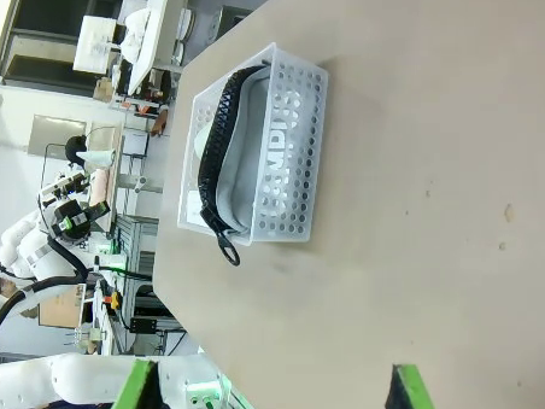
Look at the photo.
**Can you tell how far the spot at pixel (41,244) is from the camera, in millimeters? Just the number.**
1015

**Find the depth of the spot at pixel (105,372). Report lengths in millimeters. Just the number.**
826

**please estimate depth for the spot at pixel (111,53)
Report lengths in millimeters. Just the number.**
4419

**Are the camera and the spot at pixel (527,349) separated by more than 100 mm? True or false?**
True

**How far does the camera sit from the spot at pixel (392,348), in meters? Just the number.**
0.334

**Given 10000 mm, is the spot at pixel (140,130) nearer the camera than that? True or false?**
True

